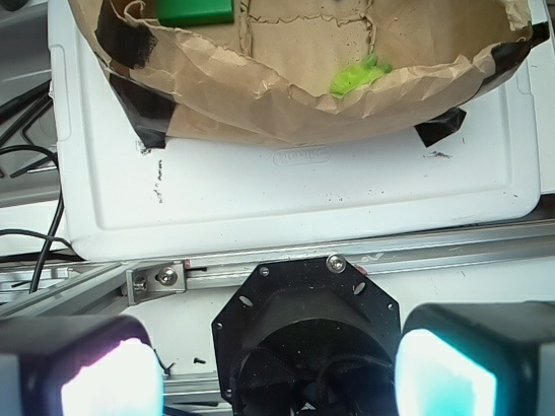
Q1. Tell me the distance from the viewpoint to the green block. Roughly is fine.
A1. That's 25 centimetres.

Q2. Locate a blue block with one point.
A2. I can't spot any blue block.

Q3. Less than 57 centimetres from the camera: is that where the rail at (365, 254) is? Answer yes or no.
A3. yes

